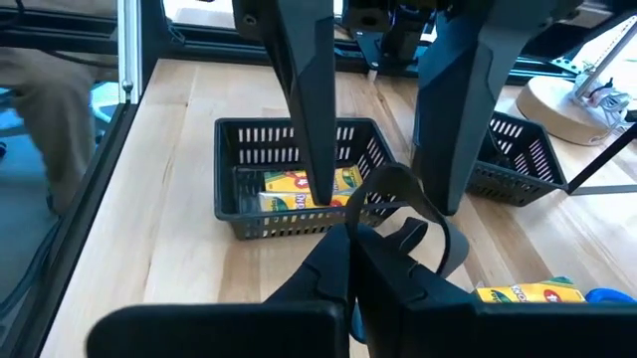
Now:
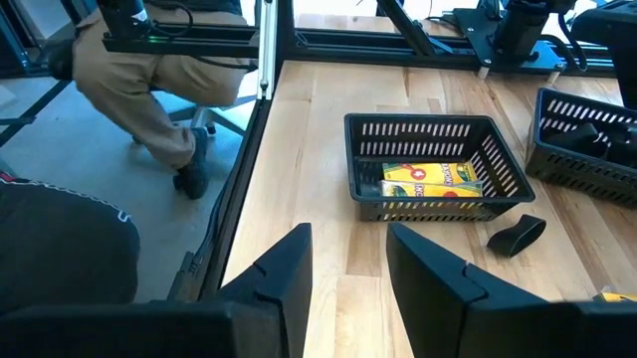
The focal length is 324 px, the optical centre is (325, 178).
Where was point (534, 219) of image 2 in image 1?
[417, 221]
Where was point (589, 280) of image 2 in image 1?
[467, 276]
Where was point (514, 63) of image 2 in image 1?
[399, 66]
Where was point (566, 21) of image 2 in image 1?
[441, 29]
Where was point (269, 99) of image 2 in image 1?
[135, 103]
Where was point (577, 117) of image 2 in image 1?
hidden
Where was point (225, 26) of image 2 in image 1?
[77, 15]
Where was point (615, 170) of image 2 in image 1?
[483, 168]
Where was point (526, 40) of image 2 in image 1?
[407, 45]
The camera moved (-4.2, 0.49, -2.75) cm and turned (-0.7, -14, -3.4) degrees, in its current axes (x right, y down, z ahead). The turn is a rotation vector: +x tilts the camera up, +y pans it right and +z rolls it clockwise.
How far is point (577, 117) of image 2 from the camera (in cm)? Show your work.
Same point in image 1: hidden, so can't triangulate
Estimated depth ~ 37.4 cm
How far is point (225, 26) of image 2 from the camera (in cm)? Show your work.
Same point in image 1: (77, 15)
Lens distortion: small
With the camera's turn undone = (77, 15) rotated by (0.7, 14, 3.4) degrees = (192, 22)
Parallax in x = 192 - 225 = -33 px
Pixels from centre = 192 - 325 = -133 px
Depth = (focal length * move right - pixels from centre * move ahead) / parallax = (324 * (-4.2) - (-133) * (-2.75)) / (-33) = (-1360.8 - 365.75) / (-33) = -1726.55 / (-33) = 52.3 cm
